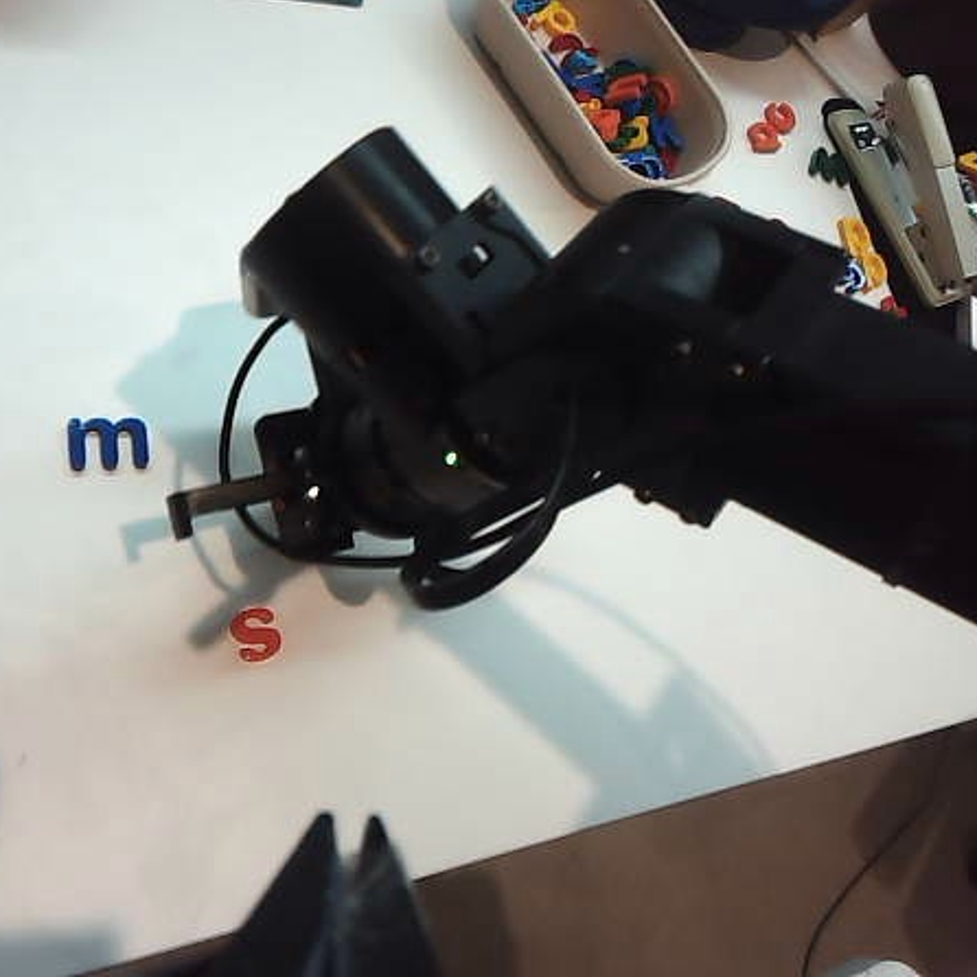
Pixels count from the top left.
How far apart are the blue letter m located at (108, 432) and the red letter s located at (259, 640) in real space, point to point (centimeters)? about 11.6 centimetres
